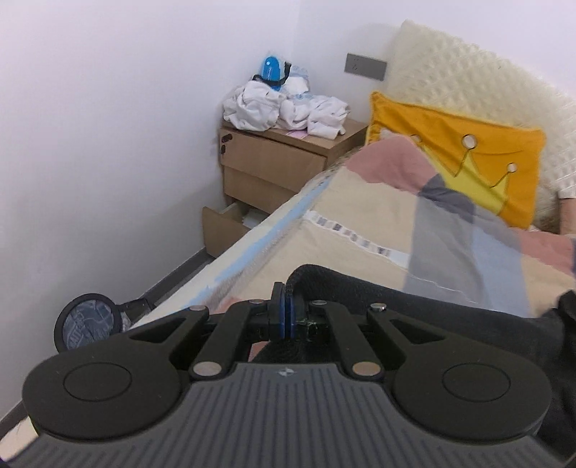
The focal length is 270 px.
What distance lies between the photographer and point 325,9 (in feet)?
2.940

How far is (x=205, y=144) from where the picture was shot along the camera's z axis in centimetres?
88.3

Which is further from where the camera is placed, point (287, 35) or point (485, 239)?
point (287, 35)

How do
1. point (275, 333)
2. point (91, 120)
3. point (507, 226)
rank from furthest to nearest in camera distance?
point (507, 226) > point (91, 120) > point (275, 333)

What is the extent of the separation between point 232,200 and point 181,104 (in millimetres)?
485

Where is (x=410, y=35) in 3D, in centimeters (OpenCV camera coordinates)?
(45.7, -72.7, 73.0)

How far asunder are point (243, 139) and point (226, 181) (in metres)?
0.218

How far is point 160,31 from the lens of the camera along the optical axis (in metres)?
0.523

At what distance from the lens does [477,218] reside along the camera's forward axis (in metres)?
0.568

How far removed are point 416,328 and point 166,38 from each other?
2.761ft

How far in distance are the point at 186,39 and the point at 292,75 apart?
1.764 ft

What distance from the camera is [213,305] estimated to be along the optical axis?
350mm

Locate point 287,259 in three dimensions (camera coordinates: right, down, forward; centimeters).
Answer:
(-0.3, 4.8, 40.9)

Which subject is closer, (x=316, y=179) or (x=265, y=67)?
(x=316, y=179)

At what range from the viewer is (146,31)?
48.7 cm

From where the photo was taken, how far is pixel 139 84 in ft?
1.845

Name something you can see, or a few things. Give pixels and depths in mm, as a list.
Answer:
- quilted headboard [479,94]: 683 mm
- yellow crown pillow [464,158]: 679 mm
- wooden nightstand [277,169]: 875 mm

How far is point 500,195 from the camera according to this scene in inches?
24.30
